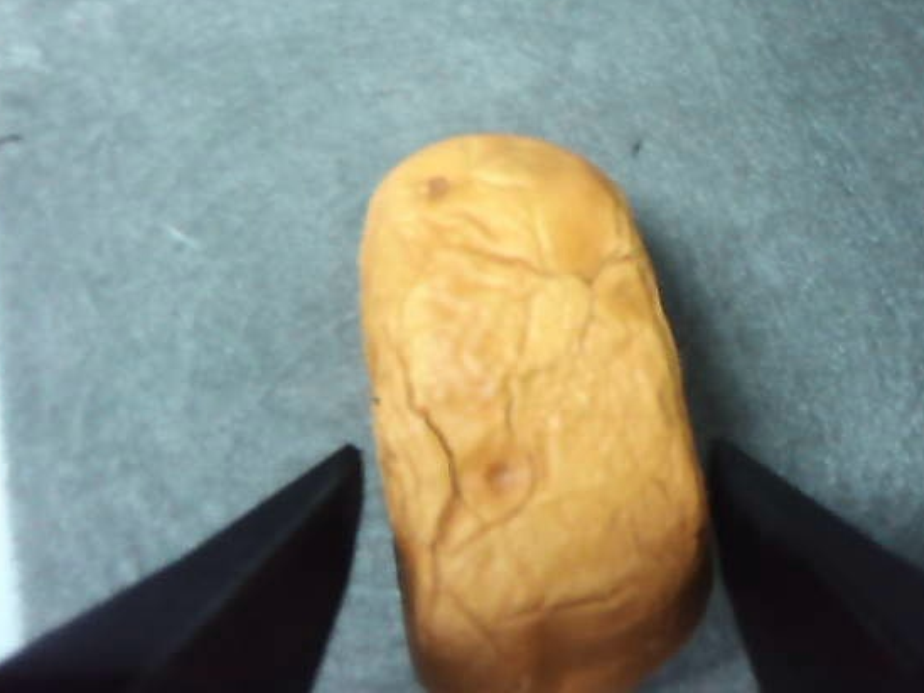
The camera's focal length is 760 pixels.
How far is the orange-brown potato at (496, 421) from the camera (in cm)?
10.3
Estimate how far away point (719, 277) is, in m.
0.15
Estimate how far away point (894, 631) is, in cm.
7.2
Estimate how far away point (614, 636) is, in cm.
9.4
